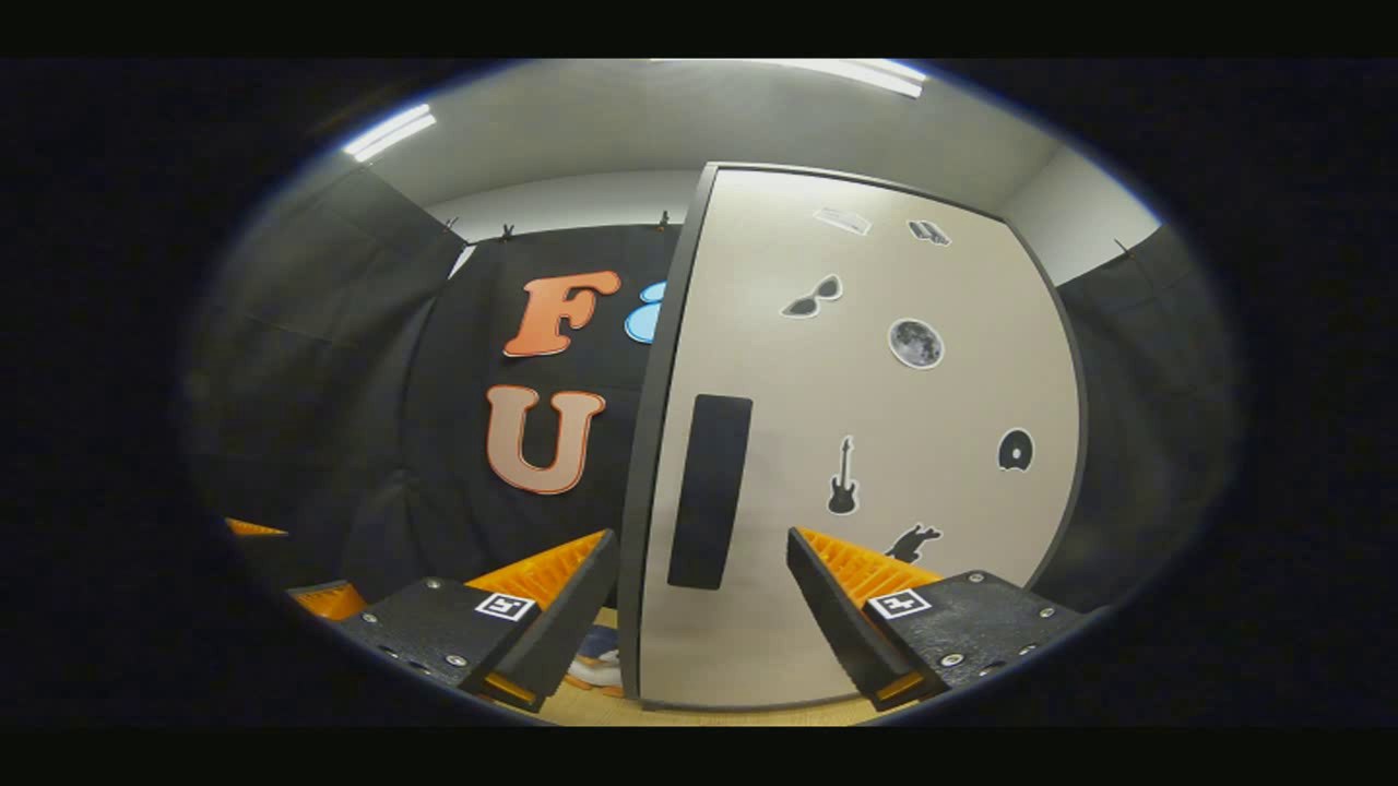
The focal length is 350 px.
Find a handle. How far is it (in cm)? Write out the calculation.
Pixel: (710, 491)
Opposite edges: (680, 487), (738, 496)
Size in the image = √((738 - 680)² + (496 - 487)²) = 59 px
Physical size ≈ 3.2 cm
Distance from the camera = focal length · physical size / size in the image = 350 · 3.2 / 59 = 19.0 cm
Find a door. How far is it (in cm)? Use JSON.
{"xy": [874, 436], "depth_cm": 20.4}
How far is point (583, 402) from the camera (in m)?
0.78
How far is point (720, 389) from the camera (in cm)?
22.2
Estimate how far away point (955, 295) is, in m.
0.23
